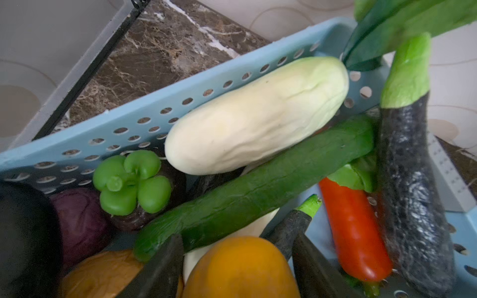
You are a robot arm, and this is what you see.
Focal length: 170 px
[request] 3 centimeters wide hole, the white gourd at x=252, y=122 pass or not
Answer in JSON.
[reply] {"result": false}
[request] Tell me which is bigger: the cucumber at x=209, y=217 or the white gourd at x=252, y=122. Answer in JSON.
[reply] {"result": "cucumber"}
[request] What depth would a depth sensor at the camera report for the blue basket (cm)? Answer in JSON.
[reply] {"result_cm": 10.0}
